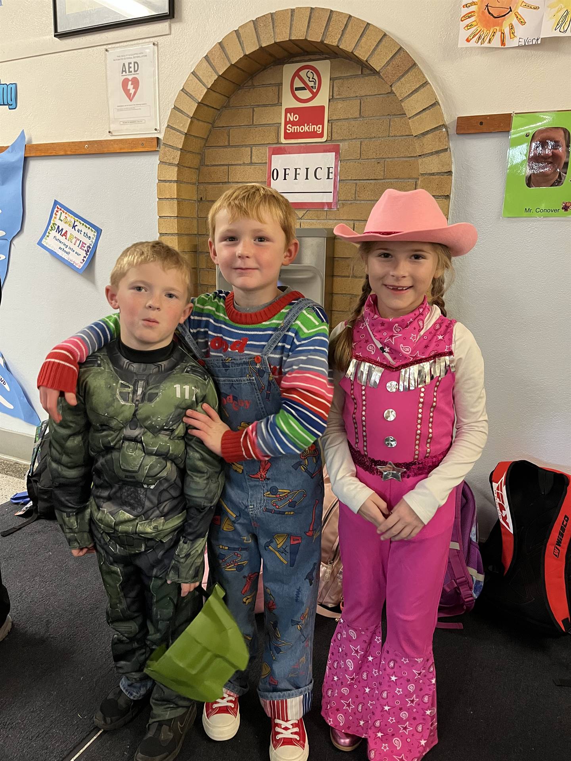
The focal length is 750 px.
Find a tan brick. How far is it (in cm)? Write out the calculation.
Location: (380, 189)
Edge pixels: (356, 193), (415, 183)
Size in pixels = sqrt((415 - 356)^2 + (193 - 183)^2) = 60 px
True size ≈ 19.5 cm
Depth = focal length * true size / size in pixels = 750 * 19.5 / 60 = 243.8 cm
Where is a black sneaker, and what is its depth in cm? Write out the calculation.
Location: (118, 709)
Edge pixels: (94, 721), (149, 694)
Size in pixels = sqrt((149 - 94)^2 + (721 - 694)^2) = 61 px
True size ≈ 14.2 cm
Depth = focal length * true size / size in pixels = 750 * 14.2 / 61 = 174.6 cm
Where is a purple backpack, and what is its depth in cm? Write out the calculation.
Location: (462, 561)
Edge pixels: (455, 628), (468, 486)
Size in pixels = sqrt((468 - 455)^2 + (628 - 486)^2) = 143 px
True size ≈ 41.3 cm
Depth = focal length * true size / size in pixels = 750 * 41.3 / 143 = 216.6 cm
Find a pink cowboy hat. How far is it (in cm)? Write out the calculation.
Location: (411, 223)
Edge pixels: (338, 224), (476, 232)
Size in pixels = sqrt((476 - 338)^2 + (232 - 224)^2) = 138 px
True size ≈ 28.4 cm
Depth = focal length * true size / size in pixels = 750 * 28.4 / 138 = 154.3 cm
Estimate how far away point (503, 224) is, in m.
2.193
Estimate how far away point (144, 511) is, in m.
1.549
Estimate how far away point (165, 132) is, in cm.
265.1
